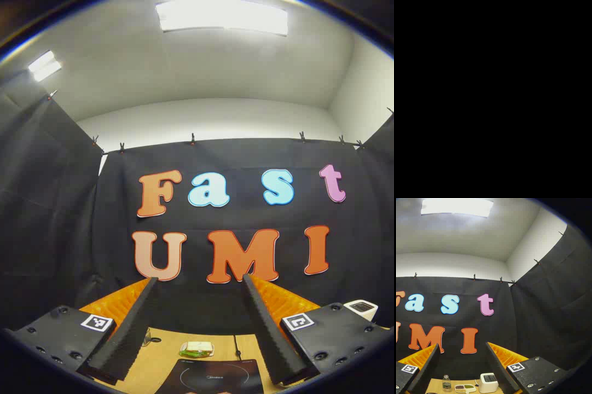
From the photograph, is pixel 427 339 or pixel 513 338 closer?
pixel 427 339

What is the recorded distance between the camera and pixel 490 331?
0.85 metres

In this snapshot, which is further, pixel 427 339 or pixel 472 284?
pixel 472 284

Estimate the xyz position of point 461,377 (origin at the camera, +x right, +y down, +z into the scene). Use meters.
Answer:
(-0.193, 0.782, 0.530)

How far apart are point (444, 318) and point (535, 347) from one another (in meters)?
0.90

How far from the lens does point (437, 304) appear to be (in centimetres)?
78.8

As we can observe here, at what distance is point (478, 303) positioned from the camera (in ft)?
3.04

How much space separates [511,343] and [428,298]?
3.141 ft

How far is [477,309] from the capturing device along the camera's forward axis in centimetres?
89.9

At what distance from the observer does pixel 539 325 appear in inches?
32.91

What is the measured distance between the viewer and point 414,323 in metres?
0.60

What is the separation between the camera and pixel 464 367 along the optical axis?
0.59 metres

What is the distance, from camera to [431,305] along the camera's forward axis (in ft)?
2.50

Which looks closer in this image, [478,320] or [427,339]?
[427,339]

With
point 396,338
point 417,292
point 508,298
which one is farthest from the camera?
point 508,298

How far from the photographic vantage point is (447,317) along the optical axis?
751mm

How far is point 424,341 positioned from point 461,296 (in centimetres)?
58.5

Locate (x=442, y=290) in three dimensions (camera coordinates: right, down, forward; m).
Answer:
(-0.511, -0.079, 0.891)

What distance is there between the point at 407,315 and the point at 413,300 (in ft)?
0.59

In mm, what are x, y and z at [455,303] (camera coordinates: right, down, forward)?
(-347, 78, 847)

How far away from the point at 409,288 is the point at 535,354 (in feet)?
4.89

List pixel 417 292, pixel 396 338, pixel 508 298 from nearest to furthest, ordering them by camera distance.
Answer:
1. pixel 396 338
2. pixel 417 292
3. pixel 508 298

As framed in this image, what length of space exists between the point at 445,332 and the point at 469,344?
232mm
